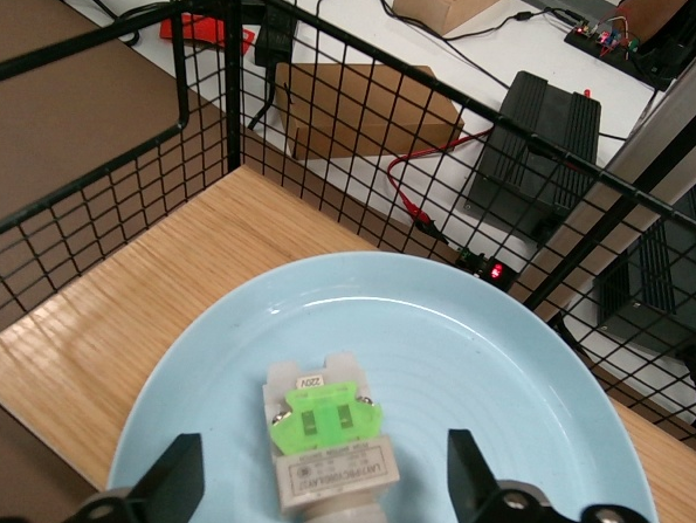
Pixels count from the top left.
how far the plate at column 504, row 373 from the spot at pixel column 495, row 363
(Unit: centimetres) It comes to 0.6 centimetres.
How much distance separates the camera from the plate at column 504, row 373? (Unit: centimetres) About 19.5 centimetres from the camera.
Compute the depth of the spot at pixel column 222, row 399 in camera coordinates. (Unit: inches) Its depth is about 6.6 inches.
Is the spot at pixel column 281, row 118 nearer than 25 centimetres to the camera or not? Nope
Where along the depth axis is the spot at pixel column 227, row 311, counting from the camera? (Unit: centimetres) Approximately 17.6 centimetres.
